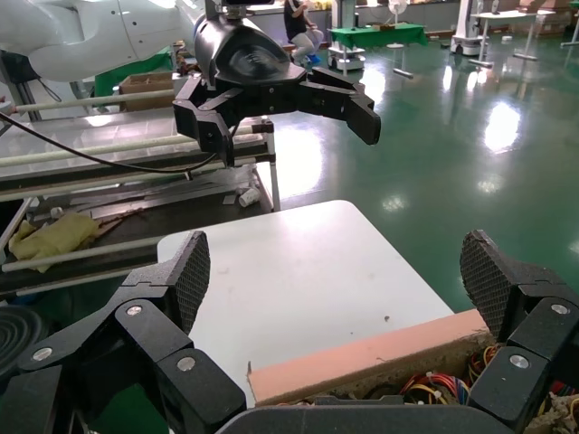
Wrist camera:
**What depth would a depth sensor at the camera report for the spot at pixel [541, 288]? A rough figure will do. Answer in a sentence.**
The distance between the lens and the spot at pixel [541, 288] is 0.11 m.

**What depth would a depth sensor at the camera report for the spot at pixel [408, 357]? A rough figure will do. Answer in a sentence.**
The distance between the lens and the spot at pixel [408, 357] is 0.41 m.

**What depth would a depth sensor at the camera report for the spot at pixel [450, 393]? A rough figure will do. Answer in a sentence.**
The distance between the lens and the spot at pixel [450, 393] is 0.38 m.

